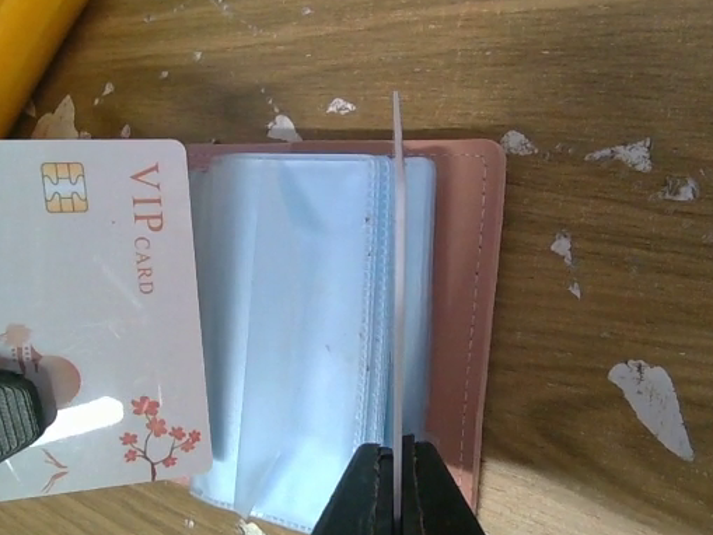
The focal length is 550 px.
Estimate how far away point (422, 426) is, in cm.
13.2
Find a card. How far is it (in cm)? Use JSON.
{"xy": [70, 266], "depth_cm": 12.6}
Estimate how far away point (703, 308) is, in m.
0.108
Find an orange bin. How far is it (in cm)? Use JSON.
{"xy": [14, 0], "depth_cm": 15.4}
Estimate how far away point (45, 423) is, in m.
0.131
